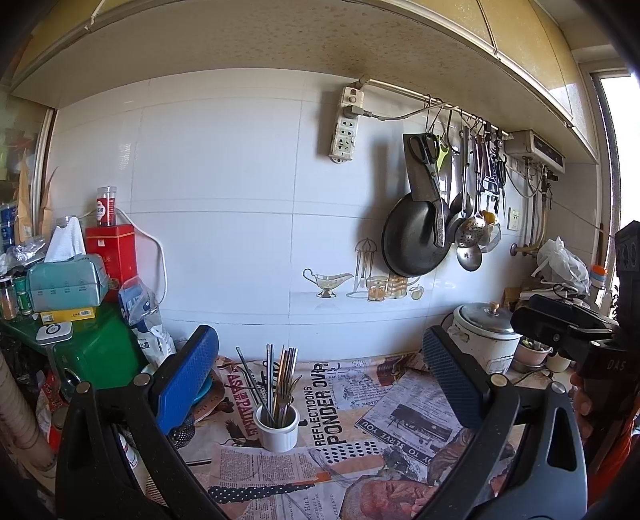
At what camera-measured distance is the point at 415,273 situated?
62.8 cm

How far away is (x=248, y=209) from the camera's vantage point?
0.56m

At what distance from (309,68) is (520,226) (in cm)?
93.8

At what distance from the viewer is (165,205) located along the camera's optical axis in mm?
508

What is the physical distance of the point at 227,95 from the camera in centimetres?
47.8

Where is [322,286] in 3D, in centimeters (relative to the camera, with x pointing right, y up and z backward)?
(0.4, -7.4, -63.3)

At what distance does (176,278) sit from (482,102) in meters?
0.96

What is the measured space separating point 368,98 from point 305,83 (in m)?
0.17

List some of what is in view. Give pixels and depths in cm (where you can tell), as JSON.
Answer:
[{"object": "small white cup", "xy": [277, 433], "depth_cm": 36.4}, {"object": "tissue box", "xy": [66, 280]}, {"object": "green box", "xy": [100, 352]}]

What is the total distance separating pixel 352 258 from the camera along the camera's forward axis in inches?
24.91

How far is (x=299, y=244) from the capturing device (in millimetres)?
598

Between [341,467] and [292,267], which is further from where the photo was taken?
[292,267]

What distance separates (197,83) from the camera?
45.2cm

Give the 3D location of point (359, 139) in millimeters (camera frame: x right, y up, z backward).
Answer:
(98, 300, -567)

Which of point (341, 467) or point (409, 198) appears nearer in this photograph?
point (341, 467)

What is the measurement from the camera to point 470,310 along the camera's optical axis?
0.65 metres

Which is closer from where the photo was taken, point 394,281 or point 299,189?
point 299,189

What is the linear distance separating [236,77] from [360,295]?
2.200ft
